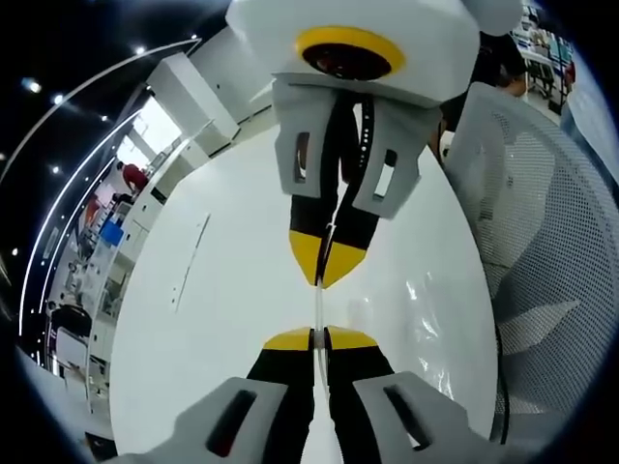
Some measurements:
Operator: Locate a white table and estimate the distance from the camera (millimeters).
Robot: (222, 319), 315 millimeters
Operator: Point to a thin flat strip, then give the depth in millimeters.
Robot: (191, 261), 460 millimeters
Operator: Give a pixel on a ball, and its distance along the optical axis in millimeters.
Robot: I can't answer that: there isn't a ball in the photo.
